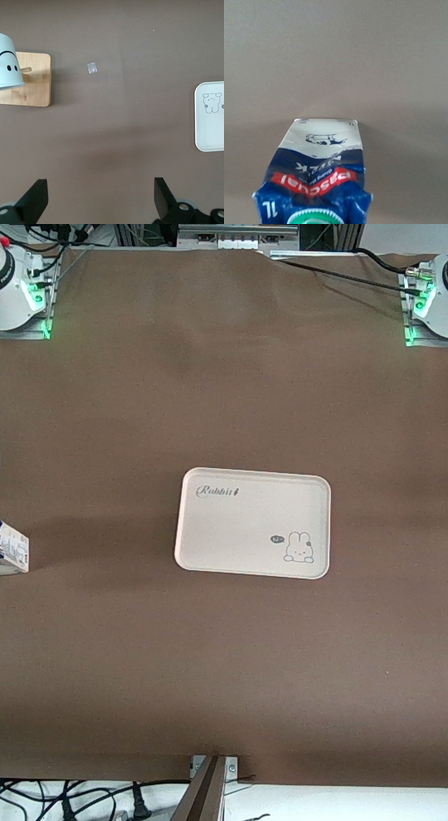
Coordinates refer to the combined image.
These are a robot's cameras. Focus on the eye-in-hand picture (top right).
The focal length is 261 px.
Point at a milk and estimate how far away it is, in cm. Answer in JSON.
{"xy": [319, 179], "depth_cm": 15.9}
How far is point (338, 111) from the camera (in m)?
0.307
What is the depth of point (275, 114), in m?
0.311
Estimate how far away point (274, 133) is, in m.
0.317
